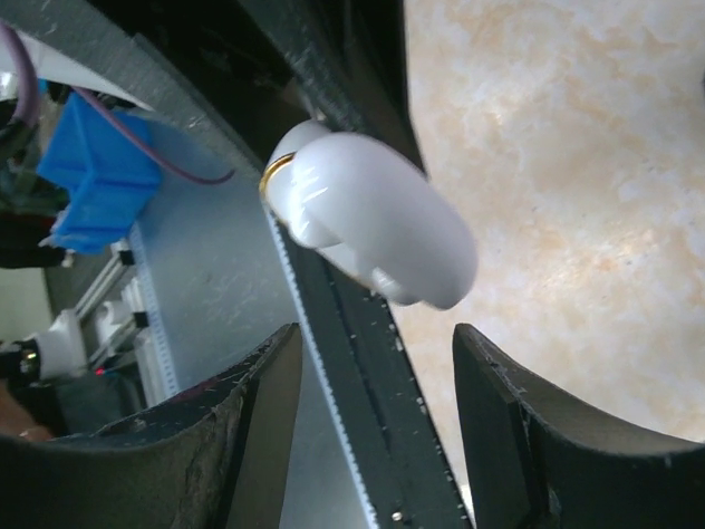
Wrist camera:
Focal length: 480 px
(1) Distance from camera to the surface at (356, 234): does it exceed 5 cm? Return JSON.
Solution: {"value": true}
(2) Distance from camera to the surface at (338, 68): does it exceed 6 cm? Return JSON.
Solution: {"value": true}
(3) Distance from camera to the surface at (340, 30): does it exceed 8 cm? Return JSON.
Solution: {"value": true}
